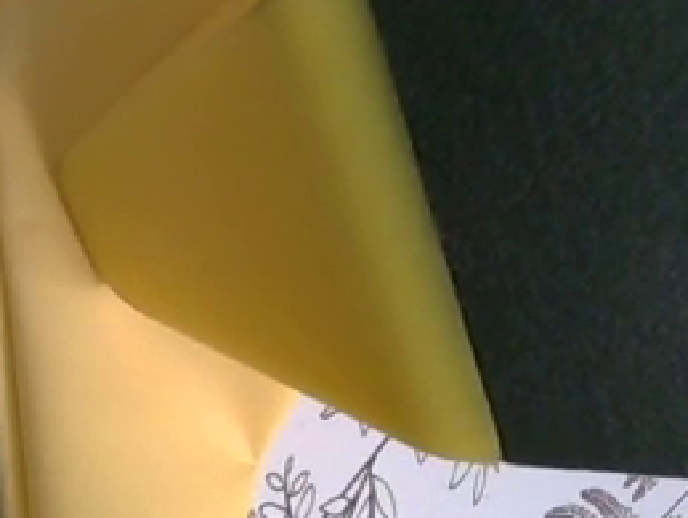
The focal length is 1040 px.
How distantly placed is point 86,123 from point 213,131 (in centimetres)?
2.5

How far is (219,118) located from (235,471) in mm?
48

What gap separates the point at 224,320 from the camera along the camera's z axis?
8.1 centimetres

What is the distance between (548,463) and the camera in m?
0.071

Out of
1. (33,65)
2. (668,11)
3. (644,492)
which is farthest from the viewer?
(644,492)

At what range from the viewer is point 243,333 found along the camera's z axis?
80 mm

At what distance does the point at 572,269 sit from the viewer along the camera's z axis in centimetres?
6.5

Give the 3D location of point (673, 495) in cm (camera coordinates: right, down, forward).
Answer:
(5.3, 3.9, 17.7)

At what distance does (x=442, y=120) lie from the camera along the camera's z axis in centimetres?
6.3

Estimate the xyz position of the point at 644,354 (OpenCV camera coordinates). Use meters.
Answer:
(0.018, 0.006, 0.067)

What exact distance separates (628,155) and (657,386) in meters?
0.015

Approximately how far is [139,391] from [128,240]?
1.8 centimetres

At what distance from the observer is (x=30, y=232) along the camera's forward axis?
0.289 ft

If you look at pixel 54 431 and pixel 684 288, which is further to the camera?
pixel 54 431

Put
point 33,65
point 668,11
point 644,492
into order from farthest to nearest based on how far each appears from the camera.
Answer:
point 644,492 → point 33,65 → point 668,11

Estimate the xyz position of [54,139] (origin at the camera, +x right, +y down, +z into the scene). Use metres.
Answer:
(-0.026, -0.011, 0.090)

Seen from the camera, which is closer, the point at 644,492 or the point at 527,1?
the point at 527,1

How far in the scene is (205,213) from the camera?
0.076m

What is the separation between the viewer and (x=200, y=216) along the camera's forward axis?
3.01 inches

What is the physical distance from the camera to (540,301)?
2.61 inches

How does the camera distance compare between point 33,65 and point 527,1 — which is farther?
point 33,65
